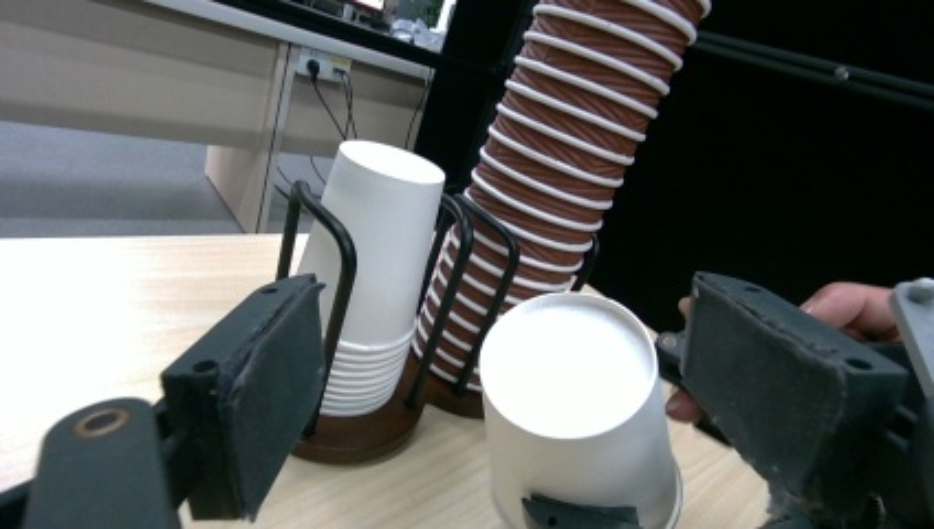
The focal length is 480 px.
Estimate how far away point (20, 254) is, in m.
0.310
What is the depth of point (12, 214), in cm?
137.4
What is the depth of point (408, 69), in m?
1.701
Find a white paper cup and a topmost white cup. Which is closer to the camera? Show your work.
White paper cup: pixel (578, 446), depth ≈ 13.3 cm
Topmost white cup: pixel (384, 188), depth ≈ 21.6 cm
Comparison: 13.3 < 21.6
Answer: white paper cup
